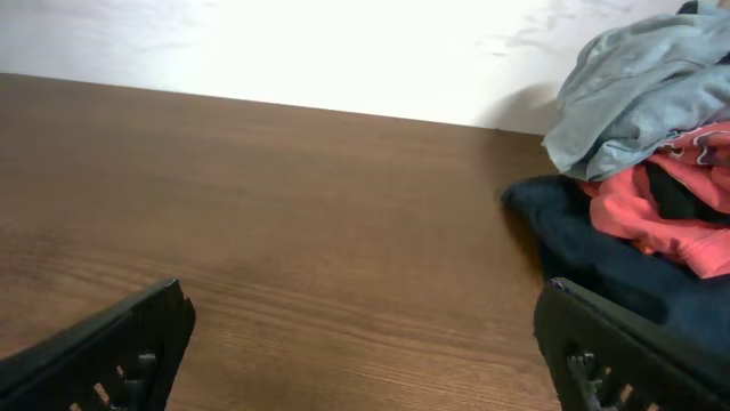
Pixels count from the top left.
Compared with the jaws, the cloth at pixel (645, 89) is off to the right.
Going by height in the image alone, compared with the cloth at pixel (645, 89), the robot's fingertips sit lower.
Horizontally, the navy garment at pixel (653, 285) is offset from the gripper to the right.
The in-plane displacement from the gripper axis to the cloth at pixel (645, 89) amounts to 228 millimeters right and 32 millimeters up.
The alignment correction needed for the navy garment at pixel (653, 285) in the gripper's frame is 201 millimeters right and 86 millimeters down.
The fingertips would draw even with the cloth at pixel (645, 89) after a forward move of 238 millimeters.
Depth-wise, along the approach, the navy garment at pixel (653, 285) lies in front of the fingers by 137 millimeters.
